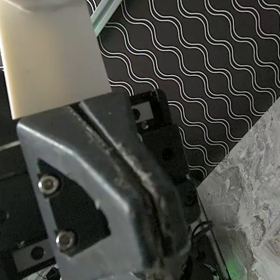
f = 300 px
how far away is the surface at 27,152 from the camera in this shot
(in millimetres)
around 115 mm
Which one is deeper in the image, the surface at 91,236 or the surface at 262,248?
the surface at 262,248
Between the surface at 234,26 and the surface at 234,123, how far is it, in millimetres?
around 213 mm
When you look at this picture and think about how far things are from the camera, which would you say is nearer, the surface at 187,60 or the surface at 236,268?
the surface at 236,268
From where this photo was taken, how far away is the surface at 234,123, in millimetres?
around 712 mm
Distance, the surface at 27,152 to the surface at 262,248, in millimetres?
around 435 mm
